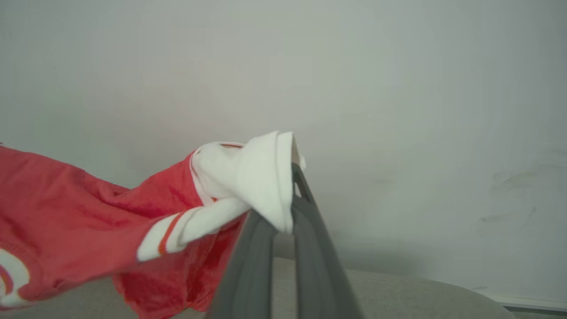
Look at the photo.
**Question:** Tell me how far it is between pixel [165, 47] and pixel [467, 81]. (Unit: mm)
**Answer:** roughly 356 millimetres

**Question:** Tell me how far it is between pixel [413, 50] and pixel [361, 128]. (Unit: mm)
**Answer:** roughly 105 millimetres

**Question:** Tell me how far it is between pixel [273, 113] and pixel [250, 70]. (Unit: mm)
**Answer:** roughly 62 millimetres

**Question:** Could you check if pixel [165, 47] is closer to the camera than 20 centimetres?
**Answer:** No.

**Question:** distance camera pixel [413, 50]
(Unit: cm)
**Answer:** About 23.0 centimetres from the camera.

